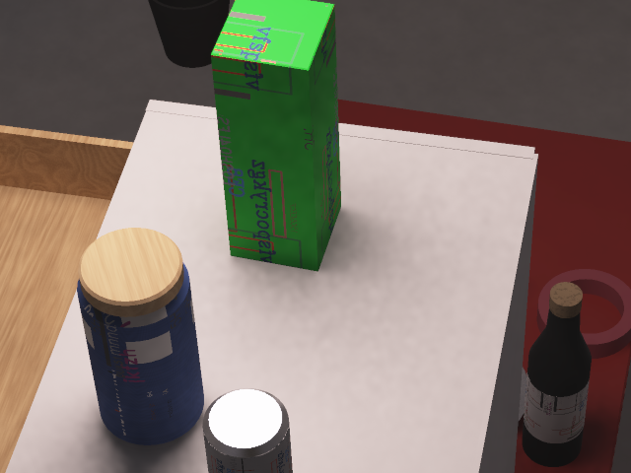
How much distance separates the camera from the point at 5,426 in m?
1.456

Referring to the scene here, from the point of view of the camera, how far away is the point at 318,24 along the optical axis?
51.35 inches

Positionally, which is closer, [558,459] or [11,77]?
[558,459]

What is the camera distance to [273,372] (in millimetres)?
1361

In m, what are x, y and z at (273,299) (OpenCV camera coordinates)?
(-0.031, 0.046, 1.408)

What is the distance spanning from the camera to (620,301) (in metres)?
2.031

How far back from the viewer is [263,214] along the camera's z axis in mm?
1393

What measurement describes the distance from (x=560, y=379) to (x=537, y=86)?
1.438m

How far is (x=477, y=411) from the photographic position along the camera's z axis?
52.45 inches

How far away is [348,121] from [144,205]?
31.70 inches

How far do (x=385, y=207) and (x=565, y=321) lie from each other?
0.363m

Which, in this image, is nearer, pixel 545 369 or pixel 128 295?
pixel 128 295

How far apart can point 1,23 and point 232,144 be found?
2075mm

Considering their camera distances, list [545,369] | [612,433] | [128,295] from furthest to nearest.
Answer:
[612,433], [545,369], [128,295]

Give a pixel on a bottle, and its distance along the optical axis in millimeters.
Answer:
(557, 382), 1810 millimeters

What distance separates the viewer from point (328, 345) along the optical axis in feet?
4.517

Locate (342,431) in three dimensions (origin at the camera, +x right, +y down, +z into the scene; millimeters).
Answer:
(19, 135, 1324)

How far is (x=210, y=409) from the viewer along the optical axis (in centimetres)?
117.4
